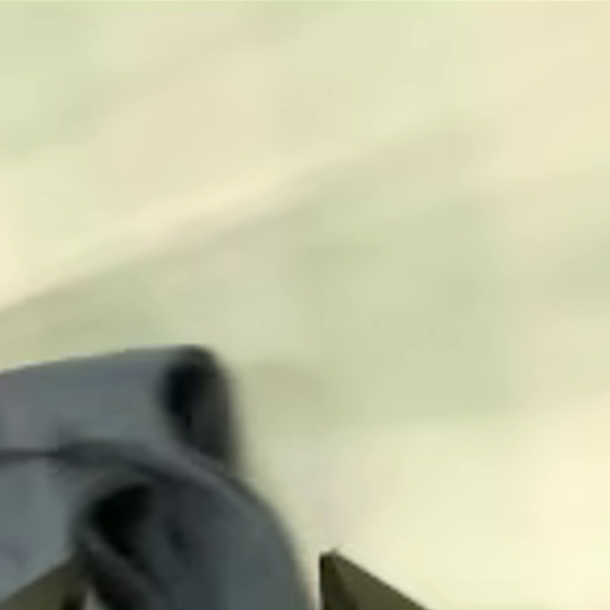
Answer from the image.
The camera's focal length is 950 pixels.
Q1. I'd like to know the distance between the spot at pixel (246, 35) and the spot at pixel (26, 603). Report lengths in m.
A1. 0.117 meters.

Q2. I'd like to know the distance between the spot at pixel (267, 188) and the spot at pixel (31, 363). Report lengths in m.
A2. 0.093 meters.

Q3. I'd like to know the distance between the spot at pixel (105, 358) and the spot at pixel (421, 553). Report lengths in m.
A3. 0.089 meters.

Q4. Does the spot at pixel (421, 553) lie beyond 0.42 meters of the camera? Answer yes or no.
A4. No.

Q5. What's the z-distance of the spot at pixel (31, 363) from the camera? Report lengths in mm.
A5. 250 millimeters.

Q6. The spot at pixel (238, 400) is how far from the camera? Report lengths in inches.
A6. 8.5 inches.

